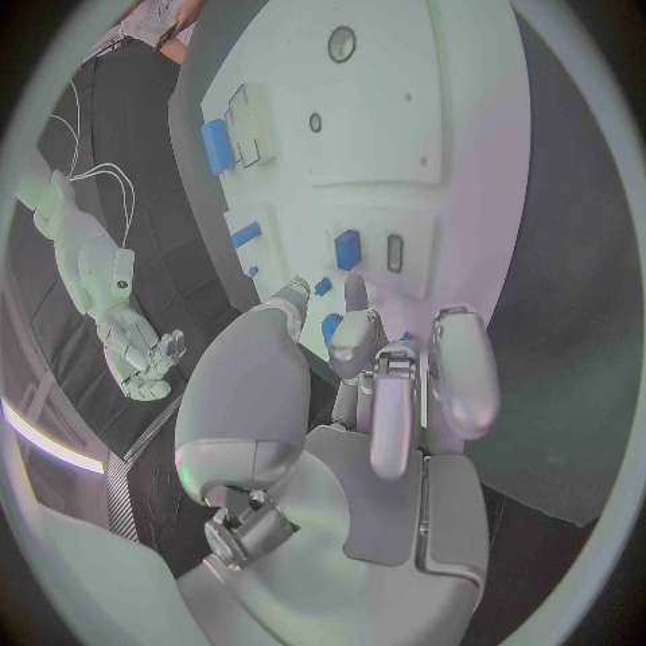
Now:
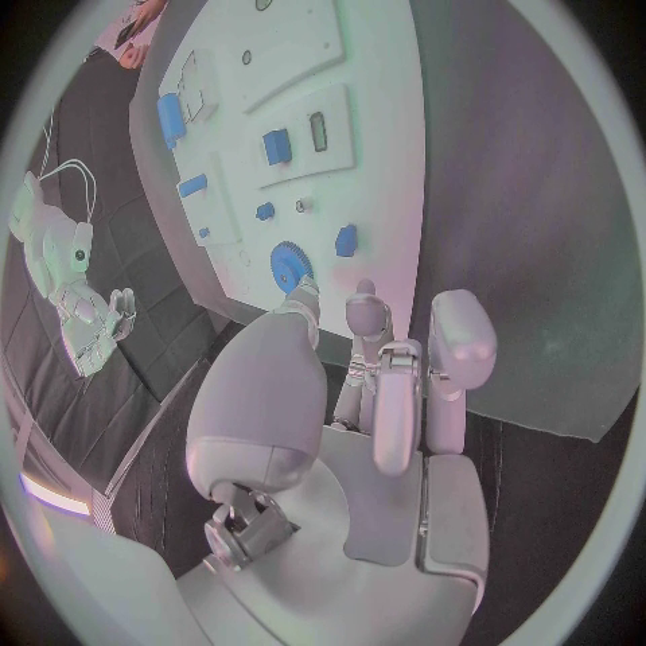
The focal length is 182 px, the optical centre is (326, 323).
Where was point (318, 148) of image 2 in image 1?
[391, 267]
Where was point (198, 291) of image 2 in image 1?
[237, 300]
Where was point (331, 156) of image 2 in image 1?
[403, 281]
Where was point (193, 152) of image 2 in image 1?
[243, 190]
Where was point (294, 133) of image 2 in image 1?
[366, 240]
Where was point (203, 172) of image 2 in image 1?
[256, 220]
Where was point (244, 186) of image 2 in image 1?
[302, 253]
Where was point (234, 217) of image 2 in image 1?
[288, 272]
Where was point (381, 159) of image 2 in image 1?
[451, 300]
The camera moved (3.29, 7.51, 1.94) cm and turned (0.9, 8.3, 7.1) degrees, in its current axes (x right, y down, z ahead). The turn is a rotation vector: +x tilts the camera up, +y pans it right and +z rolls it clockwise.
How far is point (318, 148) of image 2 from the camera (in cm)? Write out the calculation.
In image 1: (391, 267)
Lens distortion: too large to triangulate
Depth by eye ≈ 12.1 cm
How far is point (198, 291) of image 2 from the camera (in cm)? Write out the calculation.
In image 1: (237, 300)
Lens distortion: too large to triangulate
Depth by eye ≈ 52.5 cm
